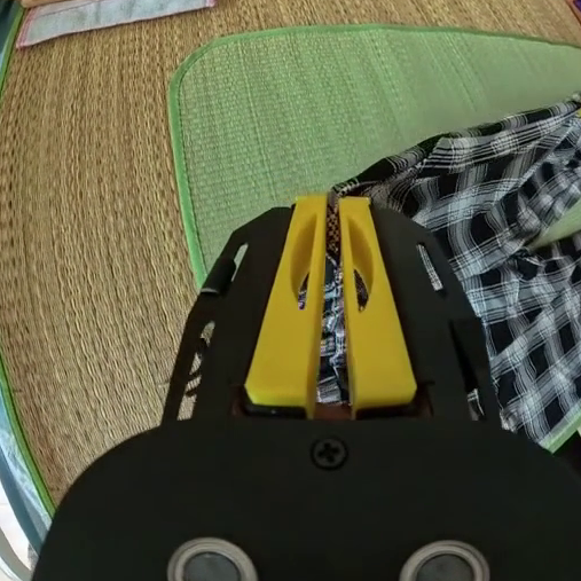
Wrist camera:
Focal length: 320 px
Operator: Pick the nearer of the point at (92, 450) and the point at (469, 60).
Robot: point at (92, 450)
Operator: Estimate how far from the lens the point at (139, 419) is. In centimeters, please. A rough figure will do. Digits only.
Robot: 32
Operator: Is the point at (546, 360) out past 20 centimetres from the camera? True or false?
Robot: True
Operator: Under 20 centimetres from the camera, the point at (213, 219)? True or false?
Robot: False
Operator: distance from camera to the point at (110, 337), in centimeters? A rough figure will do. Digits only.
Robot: 32
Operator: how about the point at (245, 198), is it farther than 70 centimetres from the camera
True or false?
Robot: False
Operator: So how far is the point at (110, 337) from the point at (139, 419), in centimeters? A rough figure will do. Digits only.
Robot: 9
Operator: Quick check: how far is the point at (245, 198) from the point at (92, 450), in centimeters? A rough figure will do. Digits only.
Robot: 34
